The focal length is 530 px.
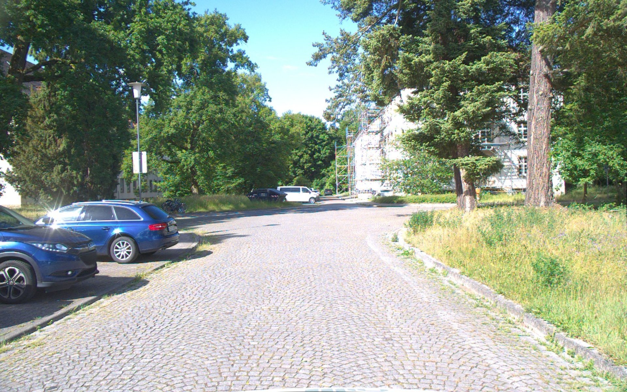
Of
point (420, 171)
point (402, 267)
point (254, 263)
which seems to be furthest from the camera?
point (420, 171)

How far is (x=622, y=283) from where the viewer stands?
637 centimetres

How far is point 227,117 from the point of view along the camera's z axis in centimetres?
6190

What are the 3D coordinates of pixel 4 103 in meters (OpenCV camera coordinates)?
(-14.79, -4.00, 24.80)

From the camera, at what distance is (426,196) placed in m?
45.8

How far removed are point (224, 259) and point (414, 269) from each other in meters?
5.07

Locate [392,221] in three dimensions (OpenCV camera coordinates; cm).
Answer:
(350, 129, 2500)

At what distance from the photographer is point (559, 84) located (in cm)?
2152

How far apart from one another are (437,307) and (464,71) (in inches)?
549

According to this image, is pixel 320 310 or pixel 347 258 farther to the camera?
pixel 347 258

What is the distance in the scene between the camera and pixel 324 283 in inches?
355

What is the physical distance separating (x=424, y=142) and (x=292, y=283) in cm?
1341

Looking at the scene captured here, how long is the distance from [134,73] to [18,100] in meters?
7.07

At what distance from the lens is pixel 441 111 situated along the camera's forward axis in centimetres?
2025

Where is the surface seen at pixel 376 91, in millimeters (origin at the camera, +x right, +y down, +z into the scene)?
(2362, -3951, 21625)

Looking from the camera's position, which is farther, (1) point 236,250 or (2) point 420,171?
(2) point 420,171

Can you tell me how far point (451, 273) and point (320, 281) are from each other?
2.55 metres

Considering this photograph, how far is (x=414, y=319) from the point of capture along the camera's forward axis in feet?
21.4

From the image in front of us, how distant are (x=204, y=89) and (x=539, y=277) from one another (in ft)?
192

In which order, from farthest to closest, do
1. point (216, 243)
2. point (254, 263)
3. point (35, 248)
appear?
point (216, 243) > point (254, 263) > point (35, 248)

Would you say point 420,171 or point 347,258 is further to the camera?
point 420,171

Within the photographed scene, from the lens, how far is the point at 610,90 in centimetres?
2077

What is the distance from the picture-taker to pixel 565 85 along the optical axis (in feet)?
68.1
